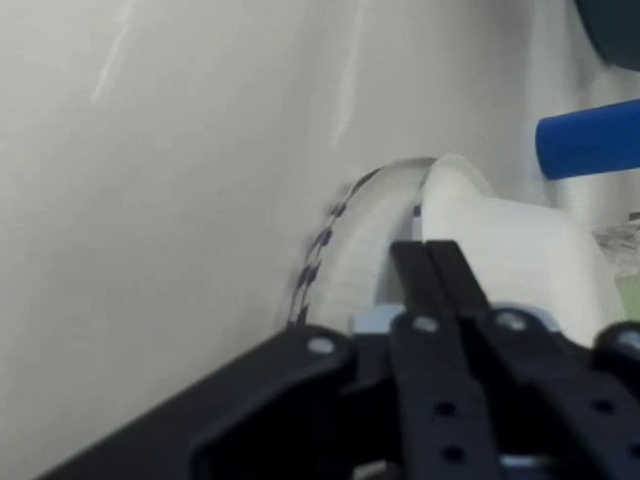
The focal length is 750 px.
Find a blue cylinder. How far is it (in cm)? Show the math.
Pixel: (637, 134)
Endpoints: (610, 105), (622, 170)
Apparent size = √((622 - 610)² + (170 - 105)²) = 66 px
Actual size ≈ 2.8 cm
Distance from the camera = focal length · actual size / apparent size = 750 · 2.8 / 66 = 31.8 cm
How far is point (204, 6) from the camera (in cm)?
18.4
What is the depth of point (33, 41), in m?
0.15
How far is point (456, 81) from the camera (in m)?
0.29
